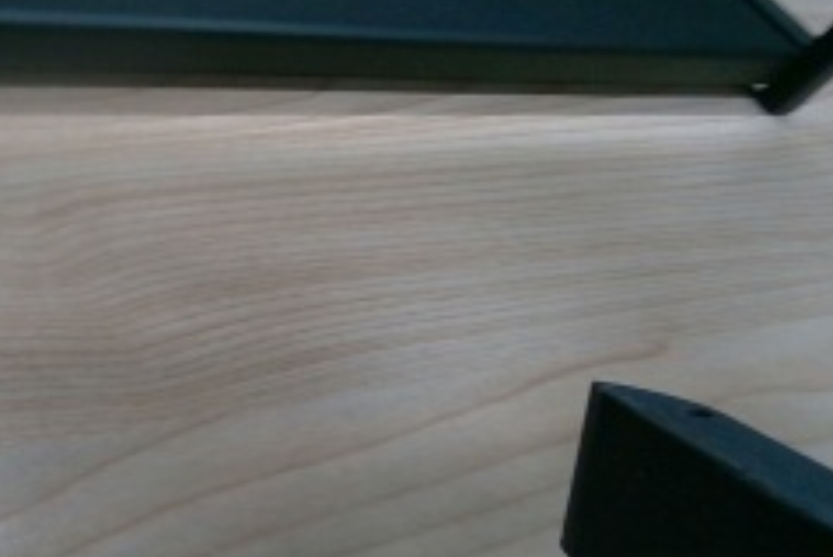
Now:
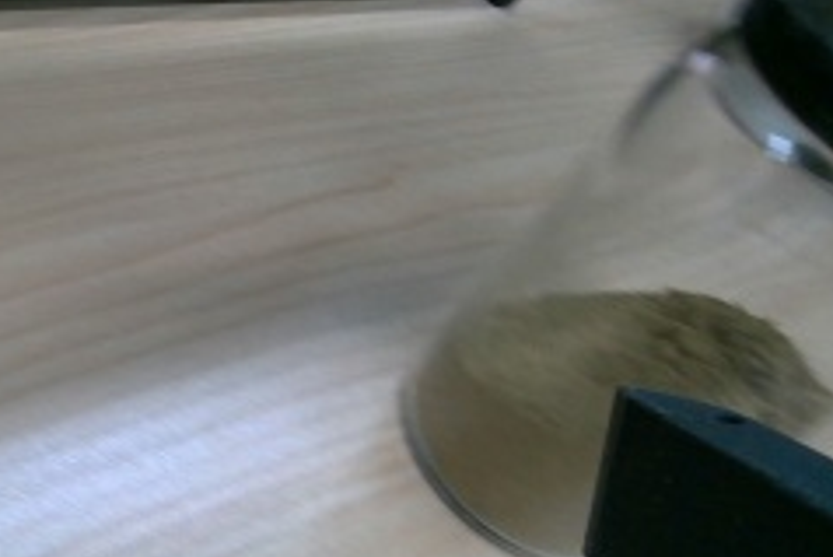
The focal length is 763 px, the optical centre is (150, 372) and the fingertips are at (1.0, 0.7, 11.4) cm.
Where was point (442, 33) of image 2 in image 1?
[712, 146]
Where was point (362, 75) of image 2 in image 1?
[615, 196]
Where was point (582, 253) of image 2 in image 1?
out of view
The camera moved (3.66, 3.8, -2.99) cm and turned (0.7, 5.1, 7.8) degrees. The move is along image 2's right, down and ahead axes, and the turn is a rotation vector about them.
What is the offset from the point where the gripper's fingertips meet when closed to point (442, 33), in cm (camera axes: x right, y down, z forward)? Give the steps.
Match in image 1: (712, 146)
Lens distortion: small
Corrected for the turn = (712, 146) rotated by (-0.7, -5.1, -7.8) degrees = (580, 103)
Parallax in x = 580 - 442 = 138 px
Pixels from centre = 580 - 150 = 430 px
Depth = (focal length * move right - pixels from centre * move ahead) / parallax = (763 * 3.66 - 430 * (-2.99)) / 138 = (2792.58 - (-1285.7)) / 138 = 4078.28 / 138 = 29.6 cm
Right of the camera ≈ 11.4 cm
Down from the camera ≈ -13.3 cm
From the fingertips = (right, down, depth) - fingertips = (11.4, -13.3, 29.6) - (1.0, 0.7, 11.4) = (10.4, -14.0, 18.2) cm
Would the fingertips close on that exact spot? no
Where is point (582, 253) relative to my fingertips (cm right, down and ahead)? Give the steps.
Match in image 1: out of view, so can't triangulate
Depth by eye ≈ 13.0 cm
Right of the camera = (x - centre x) * depth / focal length = (582 - 150) * 13.0 / 763 = 7.4 cm
Down from the camera = (y - centre y) * depth / focal length = (253 - 372) * 13.0 / 763 = -2.0 cm
From the fingertips = (right, down, depth) - fingertips = (7.4, -2.0, 13.0) - (1.0, 0.7, 11.4) = (6.4, -2.7, 1.6) cm
Would the fingertips close on that exact spot? no
